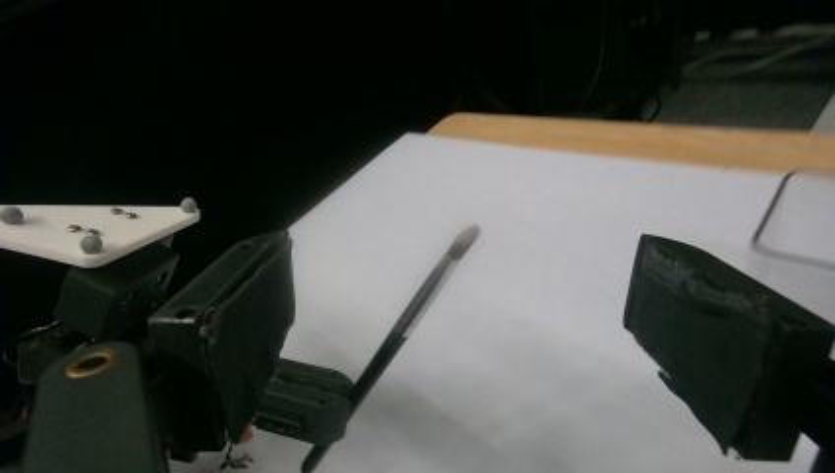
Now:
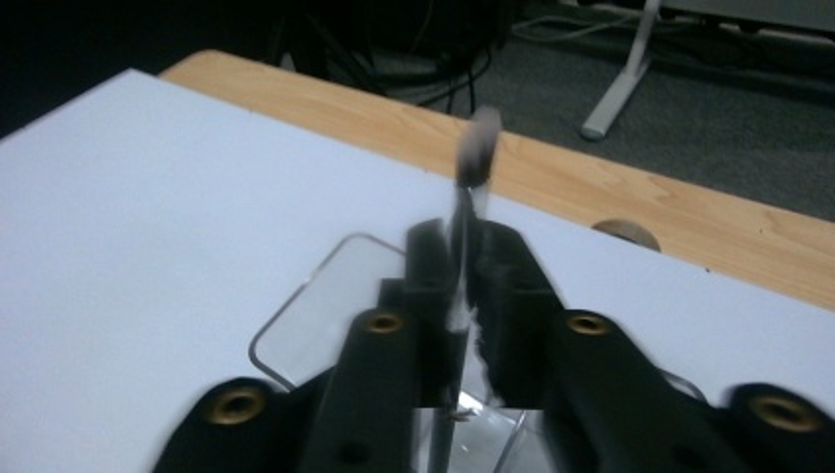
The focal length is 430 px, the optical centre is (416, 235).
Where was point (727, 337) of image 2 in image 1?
out of view
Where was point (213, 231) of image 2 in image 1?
[535, 233]
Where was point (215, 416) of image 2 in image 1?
on the gripper
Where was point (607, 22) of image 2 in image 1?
[800, 46]
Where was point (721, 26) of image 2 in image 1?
out of view
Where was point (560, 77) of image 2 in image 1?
[750, 109]
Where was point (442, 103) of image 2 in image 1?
hidden
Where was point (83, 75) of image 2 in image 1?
[322, 159]
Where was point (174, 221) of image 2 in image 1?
[496, 229]
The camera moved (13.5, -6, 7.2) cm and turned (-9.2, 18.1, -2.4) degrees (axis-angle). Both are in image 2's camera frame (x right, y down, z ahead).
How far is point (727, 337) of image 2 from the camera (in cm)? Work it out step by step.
Match in image 1: out of view, so can't triangulate
Estimated depth ≈ 23.3 cm
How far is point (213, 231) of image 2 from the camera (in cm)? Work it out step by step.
Match in image 1: (535, 233)
Lens distortion: small
Corrected for the turn = (535, 233) rotated by (9.2, -18.1, 2.4) degrees = (398, 166)
Disparity in x = 398 − 213 = 185 px
Pixels from centre = 398 − 416 = -18 px
Depth = (focal length × move right − pixels from centre × move ahead) / disparity = (430 × 13.5 − (-18) × 7.2) / 185 = (5805 − (-129.6)) / 185 = 5934.6 / 185 = 32.1 cm
